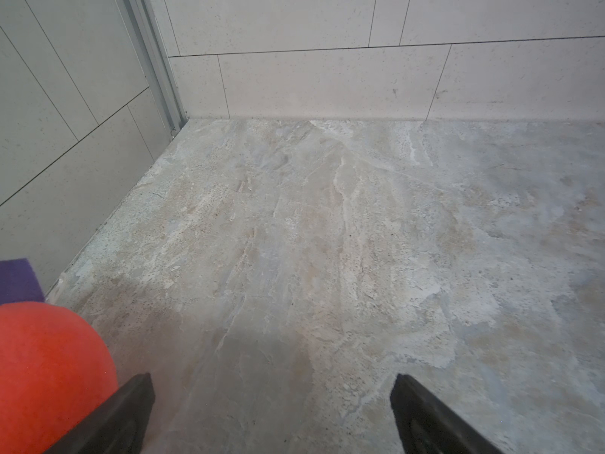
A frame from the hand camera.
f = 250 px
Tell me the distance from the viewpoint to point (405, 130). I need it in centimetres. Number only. 35.4
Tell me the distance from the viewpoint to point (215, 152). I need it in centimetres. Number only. 33.0
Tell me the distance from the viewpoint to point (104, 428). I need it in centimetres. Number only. 5.8
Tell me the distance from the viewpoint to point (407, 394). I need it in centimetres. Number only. 8.4
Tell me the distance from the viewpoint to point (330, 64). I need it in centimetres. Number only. 37.3
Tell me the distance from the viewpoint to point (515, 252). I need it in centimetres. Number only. 22.5
